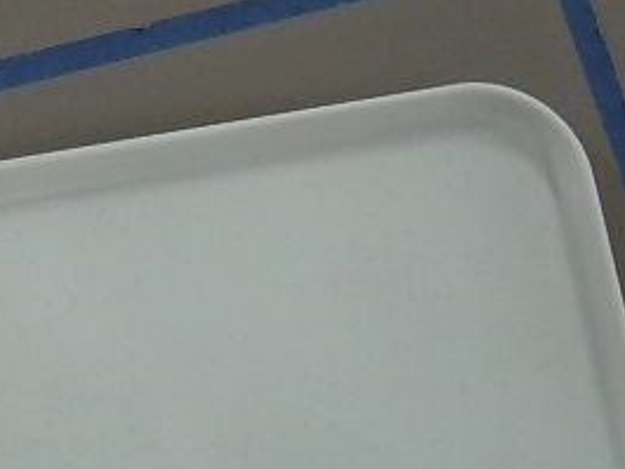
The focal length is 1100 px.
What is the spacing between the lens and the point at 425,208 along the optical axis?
328mm

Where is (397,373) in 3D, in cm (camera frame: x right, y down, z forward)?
(2.5, 4.0, 32.1)

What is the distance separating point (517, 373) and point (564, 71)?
9.5 cm

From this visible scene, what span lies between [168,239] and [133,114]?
0.04 m

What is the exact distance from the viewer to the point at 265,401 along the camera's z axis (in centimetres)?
32.3

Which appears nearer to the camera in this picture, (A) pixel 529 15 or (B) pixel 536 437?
(B) pixel 536 437

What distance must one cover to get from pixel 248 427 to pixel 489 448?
0.07m

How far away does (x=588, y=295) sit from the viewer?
319 millimetres

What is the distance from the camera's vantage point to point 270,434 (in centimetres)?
32.1

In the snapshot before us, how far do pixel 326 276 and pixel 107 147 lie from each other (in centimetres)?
7.4

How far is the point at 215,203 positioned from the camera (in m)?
0.33

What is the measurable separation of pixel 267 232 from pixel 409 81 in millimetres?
63

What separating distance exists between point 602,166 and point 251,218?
10.7 cm

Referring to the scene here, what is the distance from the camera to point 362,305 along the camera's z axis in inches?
12.81

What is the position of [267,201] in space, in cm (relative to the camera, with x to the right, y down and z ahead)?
(-1.3, -1.0, 33.3)

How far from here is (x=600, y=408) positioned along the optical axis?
31.4cm

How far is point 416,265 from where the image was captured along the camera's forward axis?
32.6 centimetres

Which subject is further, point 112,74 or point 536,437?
point 112,74

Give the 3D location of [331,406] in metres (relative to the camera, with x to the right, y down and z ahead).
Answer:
(0.006, 0.049, 0.321)

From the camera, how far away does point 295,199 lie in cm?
33.2
